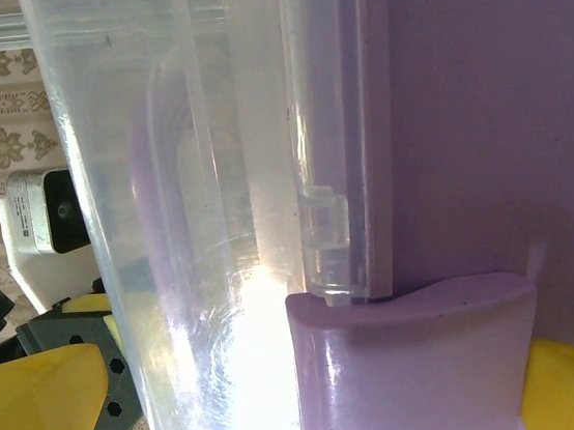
How far from the camera would you say point <99, 384> is? -> 9.4 centimeters.
Depth to point <456, 373>, please. -> 8.0 centimeters.
Quick one: depth of point <67, 238>? -> 20.5 centimeters.
How far off is point <417, 266> from whoever took this picture? -> 8.5 centimeters.
